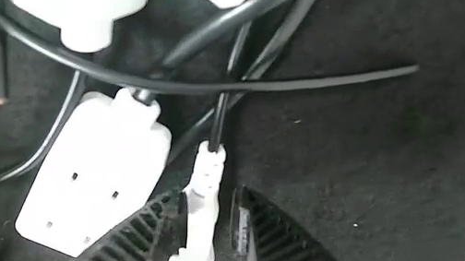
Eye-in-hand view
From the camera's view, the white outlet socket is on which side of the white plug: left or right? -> left
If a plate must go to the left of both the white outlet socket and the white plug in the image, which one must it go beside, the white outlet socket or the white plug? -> the white outlet socket
